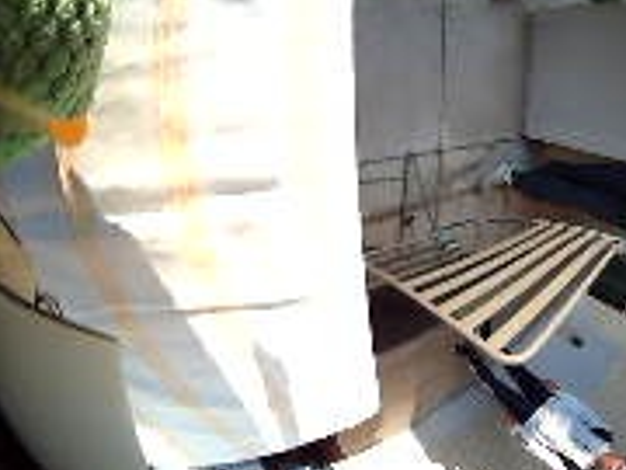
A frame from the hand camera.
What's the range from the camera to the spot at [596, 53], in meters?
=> 0.520
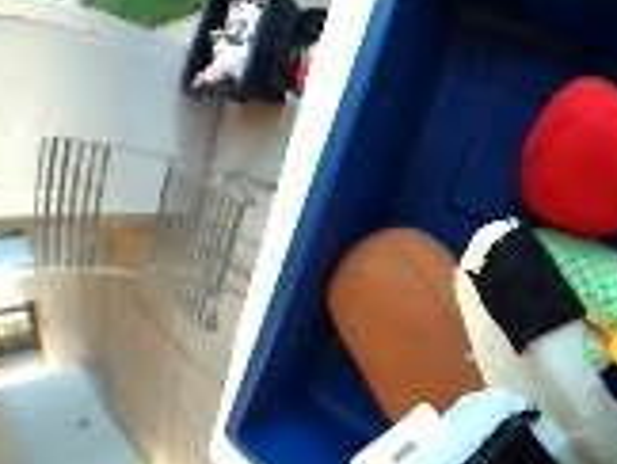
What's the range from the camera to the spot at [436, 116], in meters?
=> 0.199
